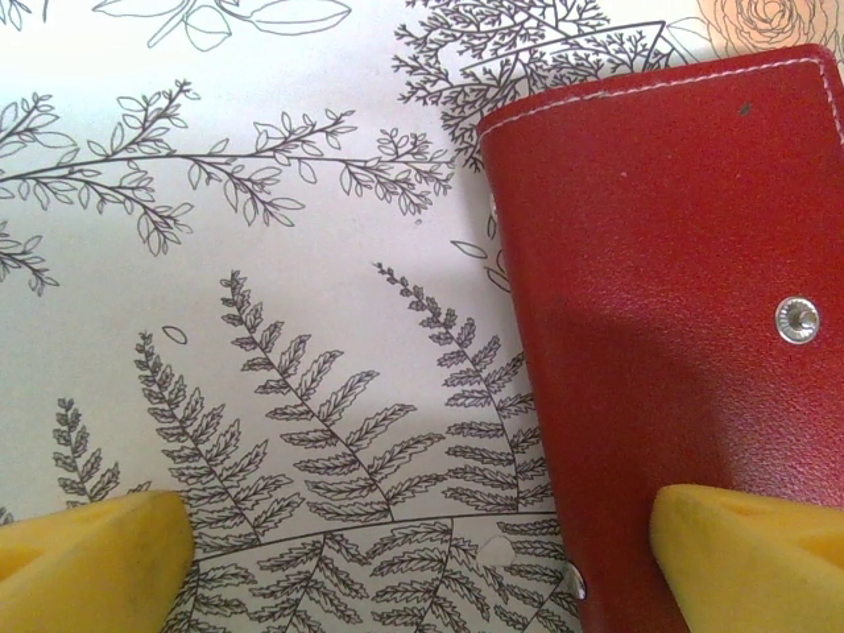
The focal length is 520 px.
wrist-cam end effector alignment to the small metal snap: Right 6.7 cm and up 3.0 cm.
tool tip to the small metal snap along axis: 1.5 cm.
